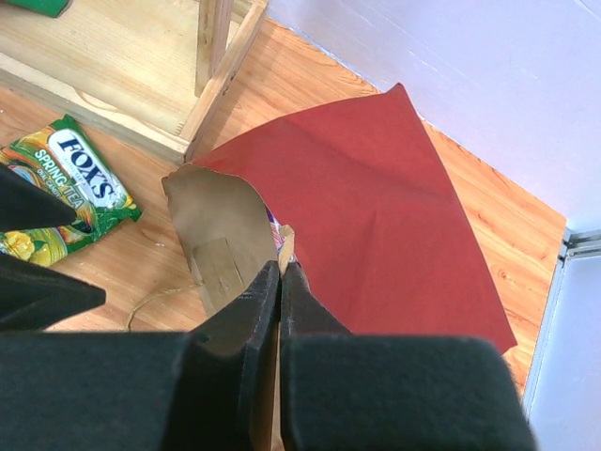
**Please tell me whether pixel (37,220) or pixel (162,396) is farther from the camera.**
Pixel (37,220).

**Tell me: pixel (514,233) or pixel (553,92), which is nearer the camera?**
Pixel (553,92).

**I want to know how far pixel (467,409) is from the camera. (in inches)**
About 1.2 in.

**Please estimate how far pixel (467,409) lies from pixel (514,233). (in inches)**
About 24.4 in.

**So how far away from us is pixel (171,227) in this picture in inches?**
About 16.5 in.

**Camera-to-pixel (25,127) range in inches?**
About 15.7 in.

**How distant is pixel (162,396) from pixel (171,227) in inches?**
About 16.2 in.

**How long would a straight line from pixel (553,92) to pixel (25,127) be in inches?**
About 23.8 in.

